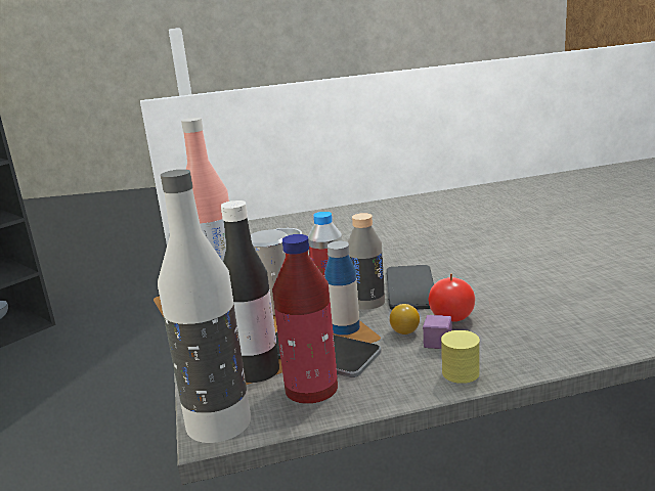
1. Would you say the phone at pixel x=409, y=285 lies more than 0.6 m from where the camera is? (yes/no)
Yes
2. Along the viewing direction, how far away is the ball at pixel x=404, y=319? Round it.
0.9 m
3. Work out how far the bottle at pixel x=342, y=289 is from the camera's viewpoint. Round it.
0.9 m
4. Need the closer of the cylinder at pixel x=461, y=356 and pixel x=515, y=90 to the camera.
The cylinder at pixel x=461, y=356
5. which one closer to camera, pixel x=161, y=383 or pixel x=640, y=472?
Pixel x=640, y=472
